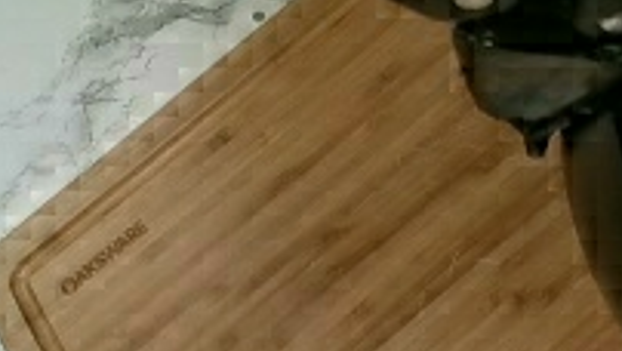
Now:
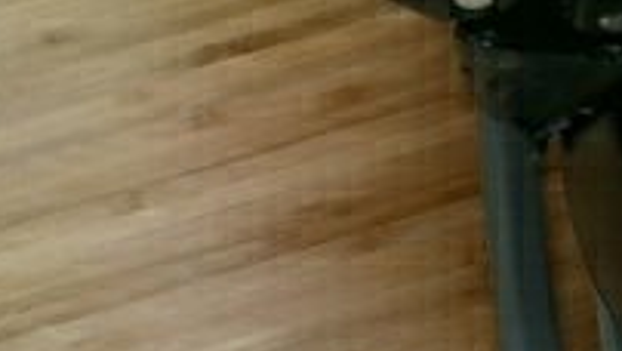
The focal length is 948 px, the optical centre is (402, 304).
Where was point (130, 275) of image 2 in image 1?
[516, 205]
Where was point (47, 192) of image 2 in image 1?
[435, 176]
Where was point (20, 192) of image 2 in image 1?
[417, 183]
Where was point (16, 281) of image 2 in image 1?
[445, 239]
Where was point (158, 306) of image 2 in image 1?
[544, 216]
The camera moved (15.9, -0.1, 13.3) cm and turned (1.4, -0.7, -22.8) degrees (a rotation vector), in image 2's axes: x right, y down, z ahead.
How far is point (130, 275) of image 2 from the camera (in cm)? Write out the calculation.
Match in image 1: (516, 205)
Lens distortion: small
Without the rotation = (516, 205) rotated by (-1.4, 0.7, 22.8) degrees = (552, 282)
Shift in x = 552 - 130 = 422 px
Pixels from centre = 552 - 402 = 150 px
Depth = (focal length * move right - pixels from centre * move ahead) / shift = (948 * 15.9 - 150 * 13.3) / 422 = (15073.2 - 1995) / 422 = 13078.2 / 422 = 31.0 cm
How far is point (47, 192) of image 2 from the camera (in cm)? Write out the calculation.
Match in image 1: (435, 176)
Lens distortion: small
Without the rotation = (435, 176) rotated by (-1.4, 0.7, 22.8) degrees = (489, 224)
Shift in x = 489 - 47 = 442 px
Pixels from centre = 489 - 402 = 87 px
Depth = (focal length * move right - pixels from centre * move ahead) / shift = (948 * 15.9 - 87 * 13.3) / 442 = (15073.2 - 1157.1) / 442 = 13916.1 / 442 = 31.5 cm
